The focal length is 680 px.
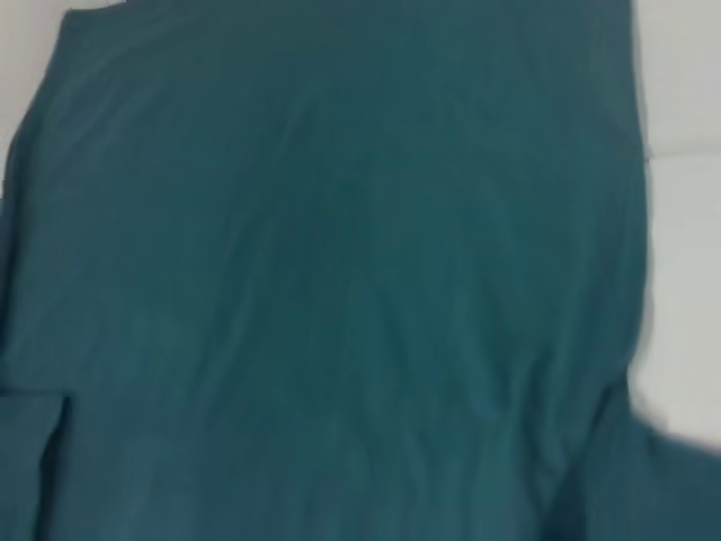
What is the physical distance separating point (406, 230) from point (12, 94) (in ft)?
1.607

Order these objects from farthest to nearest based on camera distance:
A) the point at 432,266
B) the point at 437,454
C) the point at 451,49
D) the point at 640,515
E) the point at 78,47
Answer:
the point at 78,47 > the point at 451,49 > the point at 432,266 > the point at 437,454 > the point at 640,515

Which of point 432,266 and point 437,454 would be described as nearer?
point 437,454

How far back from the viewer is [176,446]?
15.67 inches

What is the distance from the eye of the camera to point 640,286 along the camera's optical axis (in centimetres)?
34.0

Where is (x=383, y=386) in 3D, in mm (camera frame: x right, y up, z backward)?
(8, -61, -367)

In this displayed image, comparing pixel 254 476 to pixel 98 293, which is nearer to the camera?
pixel 254 476

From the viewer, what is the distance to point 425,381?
358 millimetres

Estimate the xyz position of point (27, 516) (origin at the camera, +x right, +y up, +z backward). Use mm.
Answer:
(-204, -146, -412)

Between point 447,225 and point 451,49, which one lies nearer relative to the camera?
point 447,225

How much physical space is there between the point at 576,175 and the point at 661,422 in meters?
0.148

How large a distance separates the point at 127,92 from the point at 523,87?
1.159 feet

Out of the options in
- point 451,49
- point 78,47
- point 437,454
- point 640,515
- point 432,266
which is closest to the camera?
point 640,515

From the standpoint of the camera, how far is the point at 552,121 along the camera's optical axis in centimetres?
41.4

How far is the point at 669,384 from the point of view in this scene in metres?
0.311

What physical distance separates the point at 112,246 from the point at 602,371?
35.9 centimetres

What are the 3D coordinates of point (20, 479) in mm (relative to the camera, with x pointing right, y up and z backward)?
(-216, -129, -429)

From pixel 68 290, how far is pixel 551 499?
372 mm

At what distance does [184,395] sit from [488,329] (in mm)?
189

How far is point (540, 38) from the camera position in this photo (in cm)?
45.4

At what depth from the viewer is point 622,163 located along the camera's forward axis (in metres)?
0.380

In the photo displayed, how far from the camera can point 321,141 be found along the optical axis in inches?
19.00

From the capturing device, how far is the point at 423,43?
49.5 centimetres
